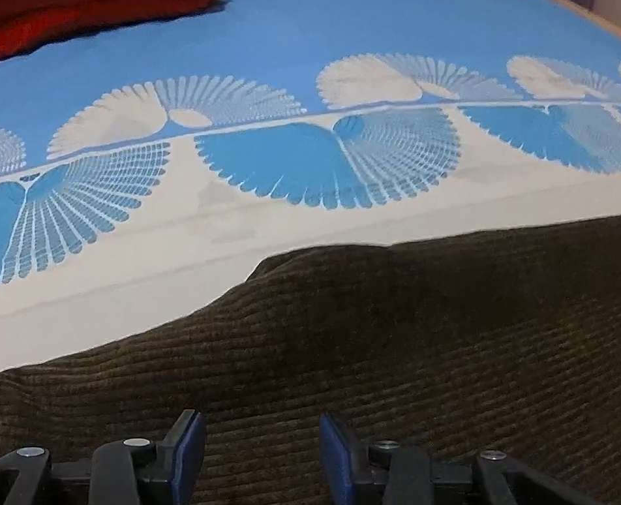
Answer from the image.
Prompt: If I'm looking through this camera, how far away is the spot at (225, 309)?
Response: 30.0 cm

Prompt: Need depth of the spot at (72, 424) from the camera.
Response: 24.8 cm

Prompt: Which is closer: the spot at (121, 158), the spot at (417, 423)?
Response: the spot at (417, 423)

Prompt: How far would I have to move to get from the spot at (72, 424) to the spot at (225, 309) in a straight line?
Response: 11.8 cm

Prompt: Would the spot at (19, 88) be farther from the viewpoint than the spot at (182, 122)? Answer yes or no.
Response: yes

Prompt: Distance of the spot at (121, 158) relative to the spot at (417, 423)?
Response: 41.4 cm

